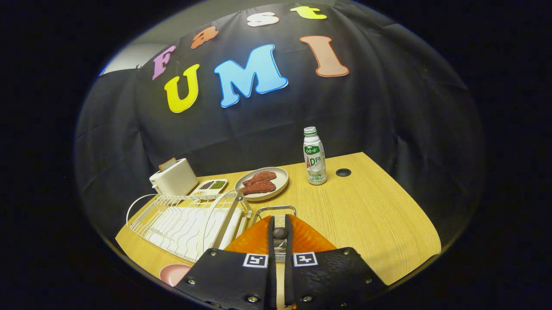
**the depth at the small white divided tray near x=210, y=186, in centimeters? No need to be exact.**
52

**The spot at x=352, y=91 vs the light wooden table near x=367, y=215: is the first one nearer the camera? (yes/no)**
No

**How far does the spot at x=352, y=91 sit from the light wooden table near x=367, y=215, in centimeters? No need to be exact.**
52

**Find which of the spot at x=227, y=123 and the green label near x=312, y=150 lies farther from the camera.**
spot at x=227, y=123

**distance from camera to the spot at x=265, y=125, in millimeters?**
561

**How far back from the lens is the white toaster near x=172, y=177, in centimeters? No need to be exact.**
45

